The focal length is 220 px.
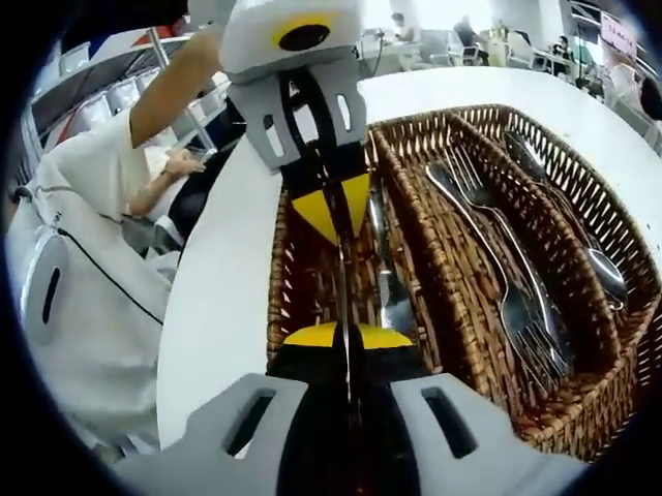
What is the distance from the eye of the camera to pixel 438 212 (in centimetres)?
16.1

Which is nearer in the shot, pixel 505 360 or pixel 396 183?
pixel 505 360

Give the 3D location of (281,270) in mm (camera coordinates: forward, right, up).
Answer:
(113, -32, -21)

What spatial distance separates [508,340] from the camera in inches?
3.37

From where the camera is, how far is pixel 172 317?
0.583 ft

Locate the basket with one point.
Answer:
(579, 424)

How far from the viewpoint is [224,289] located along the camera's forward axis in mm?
183

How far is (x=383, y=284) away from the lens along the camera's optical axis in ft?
0.451

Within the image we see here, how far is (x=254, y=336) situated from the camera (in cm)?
14.5

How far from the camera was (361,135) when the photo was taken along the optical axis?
133mm

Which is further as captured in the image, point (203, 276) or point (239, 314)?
point (203, 276)

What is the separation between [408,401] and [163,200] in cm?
112.3

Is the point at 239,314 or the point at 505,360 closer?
the point at 505,360

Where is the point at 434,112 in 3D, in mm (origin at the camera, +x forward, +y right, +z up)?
(183, 93, 119)

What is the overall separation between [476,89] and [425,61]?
8.344 feet

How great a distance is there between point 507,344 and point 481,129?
211mm

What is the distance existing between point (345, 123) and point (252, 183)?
21.5 centimetres

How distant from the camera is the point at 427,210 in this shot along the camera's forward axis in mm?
166
